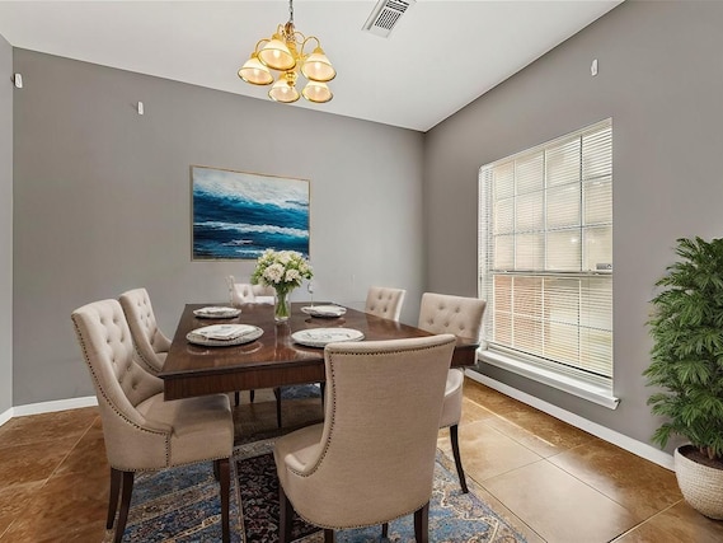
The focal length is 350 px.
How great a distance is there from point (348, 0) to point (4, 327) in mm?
3558

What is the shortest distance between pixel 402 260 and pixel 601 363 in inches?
97.0

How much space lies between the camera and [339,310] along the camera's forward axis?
2476mm

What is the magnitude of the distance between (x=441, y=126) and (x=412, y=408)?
396 cm

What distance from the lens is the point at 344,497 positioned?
1090mm

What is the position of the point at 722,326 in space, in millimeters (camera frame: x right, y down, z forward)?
(1675, 252, 1560)

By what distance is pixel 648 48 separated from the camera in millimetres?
2162

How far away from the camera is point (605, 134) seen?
2.49 meters

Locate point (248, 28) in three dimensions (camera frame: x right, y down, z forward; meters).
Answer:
(-0.83, -1.80, 2.65)

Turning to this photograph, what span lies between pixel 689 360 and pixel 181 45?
13.0 feet

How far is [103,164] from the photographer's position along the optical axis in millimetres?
3233

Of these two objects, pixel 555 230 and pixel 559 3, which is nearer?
pixel 559 3

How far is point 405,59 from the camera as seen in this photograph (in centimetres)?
297

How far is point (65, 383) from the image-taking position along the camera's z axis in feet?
10.3

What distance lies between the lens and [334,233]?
4.12 meters

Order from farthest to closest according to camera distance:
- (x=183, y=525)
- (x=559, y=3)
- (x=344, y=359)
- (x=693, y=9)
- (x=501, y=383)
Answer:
(x=501, y=383), (x=559, y=3), (x=693, y=9), (x=183, y=525), (x=344, y=359)

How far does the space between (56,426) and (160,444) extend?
2.07 meters

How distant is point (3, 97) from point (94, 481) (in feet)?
9.69

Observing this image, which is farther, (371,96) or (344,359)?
(371,96)

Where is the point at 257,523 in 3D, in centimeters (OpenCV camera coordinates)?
(-48, 116, 165)

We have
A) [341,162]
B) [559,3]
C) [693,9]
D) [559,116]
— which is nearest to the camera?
[693,9]

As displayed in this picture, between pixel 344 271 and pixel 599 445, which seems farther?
pixel 344 271

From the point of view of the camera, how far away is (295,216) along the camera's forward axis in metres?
3.91
